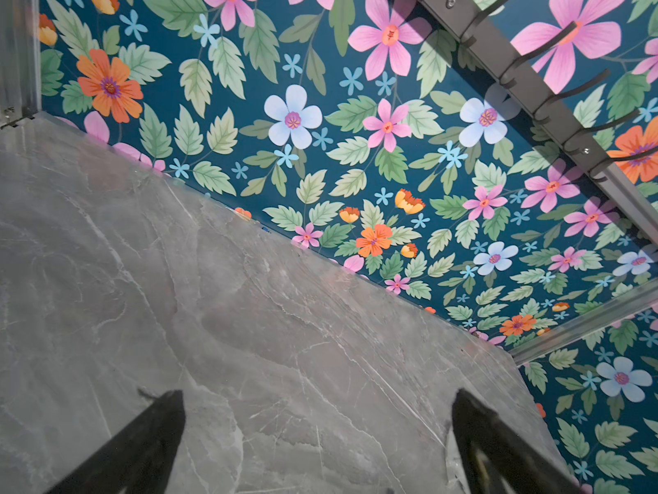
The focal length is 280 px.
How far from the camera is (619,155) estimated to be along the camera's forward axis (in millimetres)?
459

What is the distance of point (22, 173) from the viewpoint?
0.315 m

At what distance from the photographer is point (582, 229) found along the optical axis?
1.827 ft

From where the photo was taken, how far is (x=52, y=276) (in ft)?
0.889

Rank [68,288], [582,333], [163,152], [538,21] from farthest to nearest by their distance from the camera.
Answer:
[582,333] → [163,152] → [538,21] → [68,288]

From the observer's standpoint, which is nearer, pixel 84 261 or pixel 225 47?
pixel 84 261

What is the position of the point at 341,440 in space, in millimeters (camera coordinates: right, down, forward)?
(15, 228, 345)

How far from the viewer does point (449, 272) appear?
62.8cm

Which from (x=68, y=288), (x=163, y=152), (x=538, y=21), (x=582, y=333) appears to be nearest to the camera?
(x=68, y=288)

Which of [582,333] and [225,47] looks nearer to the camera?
[225,47]

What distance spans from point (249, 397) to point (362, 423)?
0.166 metres

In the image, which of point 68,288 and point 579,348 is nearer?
point 68,288

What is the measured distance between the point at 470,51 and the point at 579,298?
0.640m

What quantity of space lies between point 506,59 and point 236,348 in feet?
1.565

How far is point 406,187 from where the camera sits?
1.653 feet

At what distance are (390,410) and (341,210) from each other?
0.326 metres

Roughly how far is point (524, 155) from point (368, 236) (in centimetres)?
29.2

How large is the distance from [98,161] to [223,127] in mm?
180

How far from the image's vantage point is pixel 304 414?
1.112ft

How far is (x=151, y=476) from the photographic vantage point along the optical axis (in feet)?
0.243

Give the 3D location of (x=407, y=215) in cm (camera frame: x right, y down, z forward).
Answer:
(15.1, -5.6, 53.8)

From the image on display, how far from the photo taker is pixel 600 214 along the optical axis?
536 millimetres

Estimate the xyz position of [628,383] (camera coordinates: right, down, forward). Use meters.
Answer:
(0.662, 0.281, 0.624)
